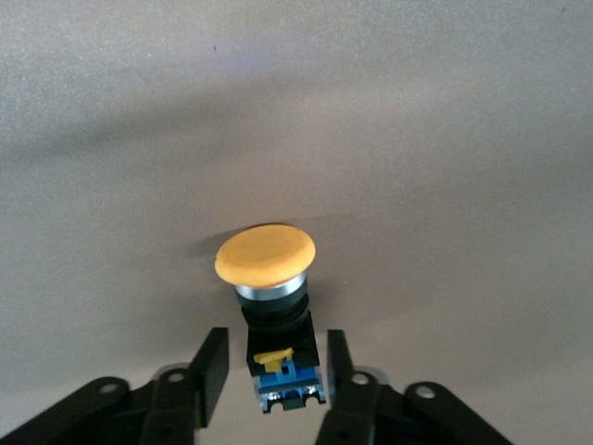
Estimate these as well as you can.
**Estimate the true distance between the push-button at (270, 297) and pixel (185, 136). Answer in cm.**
7

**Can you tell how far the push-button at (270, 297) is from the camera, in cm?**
13

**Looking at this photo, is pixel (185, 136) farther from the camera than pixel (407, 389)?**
yes

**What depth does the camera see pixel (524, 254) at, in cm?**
17

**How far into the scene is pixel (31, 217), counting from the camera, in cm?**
14

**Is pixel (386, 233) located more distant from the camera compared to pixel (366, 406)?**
yes

